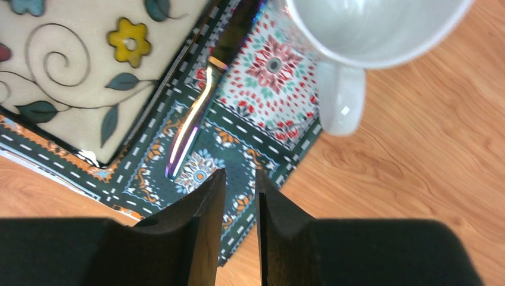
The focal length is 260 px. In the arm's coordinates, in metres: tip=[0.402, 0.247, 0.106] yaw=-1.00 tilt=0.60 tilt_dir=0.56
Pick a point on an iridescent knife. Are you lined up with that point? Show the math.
Iridescent knife: at (196, 112)
Going straight down, the gripper lands at: (243, 140)
Gap right in the picture ≈ -0.039 m
Gap up in the picture ≈ 0.025 m
Picture right, in the arm's axes = (cos(yaw), sin(yaw)) = (cos(-1.00), sin(-1.00)) = (0.540, -0.841)
Picture up, in the arm's axes = (-sin(yaw), cos(yaw)) = (0.841, 0.540)
Move = gap right · picture right + gap up · picture up = -0.039 · (0.540, -0.841) + 0.025 · (0.841, 0.540) = (0.000, 0.046) m
Target = tip + move = (0.402, 0.247) + (0.000, 0.046) = (0.402, 0.293) m
Distance to move = √(0.000² + 0.046²) = 0.046 m
Lined up (within 0.02 m)? 0.046 ≥ 0.02, so no
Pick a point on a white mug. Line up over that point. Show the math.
White mug: at (369, 30)
Going straight down, the gripper lands at: (243, 140)
Gap right in the picture ≈ 0.092 m
Gap up in the picture ≈ 0.087 m
Picture right, in the arm's axes = (cos(yaw), sin(yaw)) = (cos(-1.00), sin(-1.00)) = (0.540, -0.841)
Picture up, in the arm's axes = (-sin(yaw), cos(yaw)) = (0.841, 0.540)
Move = gap right · picture right + gap up · picture up = 0.092 · (0.540, -0.841) + 0.087 · (0.841, 0.540) = (0.123, -0.030) m
Target = tip + move = (0.402, 0.247) + (0.123, -0.030) = (0.525, 0.217) m
Distance to move = √(0.123² + (-0.030)²) = 0.127 m
Lined up before moving (within 0.02 m)? 0.127 ≥ 0.02, so no
